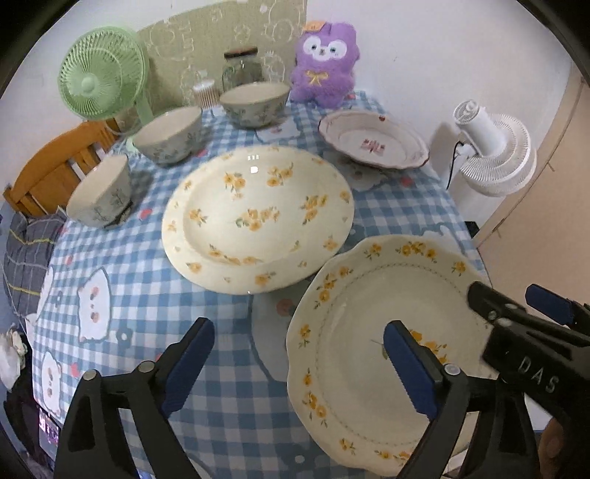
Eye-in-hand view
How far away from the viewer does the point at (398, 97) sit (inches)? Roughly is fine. 19 inches, roughly.
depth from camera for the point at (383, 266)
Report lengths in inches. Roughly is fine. It's 8 inches away.
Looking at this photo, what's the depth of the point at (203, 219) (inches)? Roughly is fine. Close to 9 inches.
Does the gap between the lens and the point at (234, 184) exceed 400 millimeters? Nope.
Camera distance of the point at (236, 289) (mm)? It's 176 millimeters away.
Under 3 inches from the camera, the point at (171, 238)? Nope.
